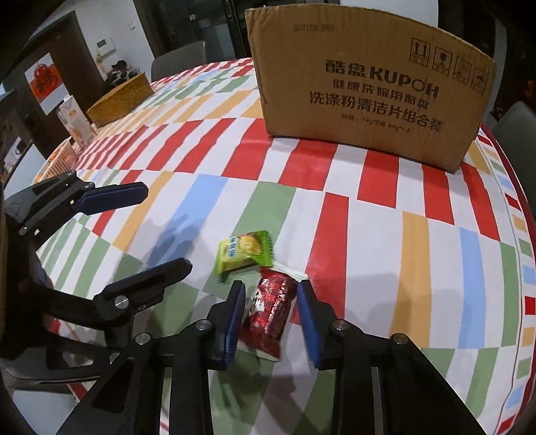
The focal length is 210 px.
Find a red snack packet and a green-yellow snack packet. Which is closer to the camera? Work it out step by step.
Red snack packet: at (273, 306), depth ≈ 11.7 cm
Green-yellow snack packet: at (245, 251), depth ≈ 14.1 cm
Compare the depths: 11.7 < 14.1
Closer: red snack packet
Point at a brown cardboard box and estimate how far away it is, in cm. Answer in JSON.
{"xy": [365, 100], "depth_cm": 14.5}
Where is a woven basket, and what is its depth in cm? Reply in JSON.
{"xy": [121, 99], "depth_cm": 39.5}
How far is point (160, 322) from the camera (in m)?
0.136
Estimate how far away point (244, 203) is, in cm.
18.1
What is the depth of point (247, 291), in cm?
14.1
